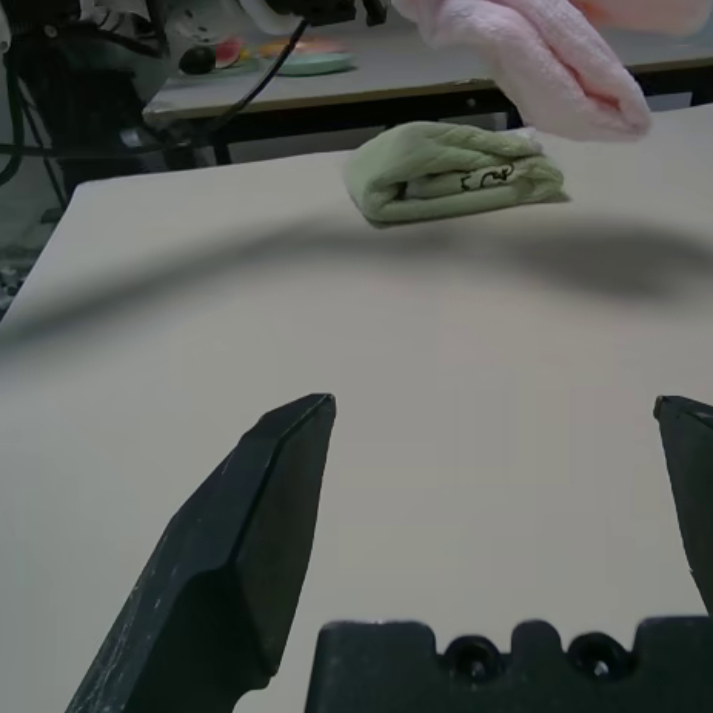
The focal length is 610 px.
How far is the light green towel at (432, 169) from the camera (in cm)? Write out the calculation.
True size ≈ 17.2 cm
Opposite edges: (345, 180), (544, 156)
Apparent size = √((544 - 345)² + (180 - 156)²) = 200 px
Distance = focal length · true size / apparent size = 610 · 17.2 / 200 = 52.5 cm
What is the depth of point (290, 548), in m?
0.096
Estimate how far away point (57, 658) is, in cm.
17.9
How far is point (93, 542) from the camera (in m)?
0.215
